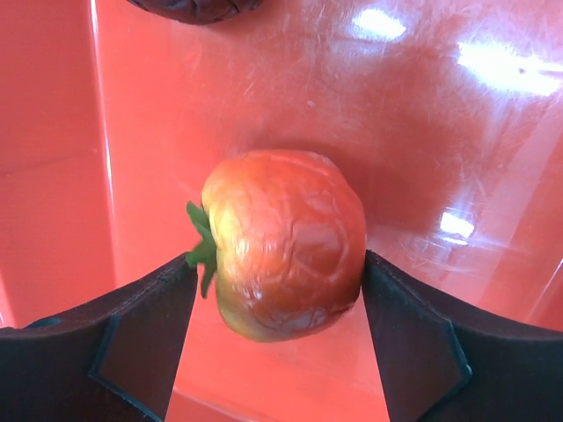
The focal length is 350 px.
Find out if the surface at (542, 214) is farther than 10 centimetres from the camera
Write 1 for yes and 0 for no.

1

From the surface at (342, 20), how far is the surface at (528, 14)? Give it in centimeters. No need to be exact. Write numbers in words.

seven centimetres

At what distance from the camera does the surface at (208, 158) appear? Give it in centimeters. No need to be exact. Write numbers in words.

nineteen centimetres

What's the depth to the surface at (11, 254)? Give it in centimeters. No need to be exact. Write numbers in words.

eighteen centimetres

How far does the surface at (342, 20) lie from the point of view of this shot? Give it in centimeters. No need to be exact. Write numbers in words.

fourteen centimetres

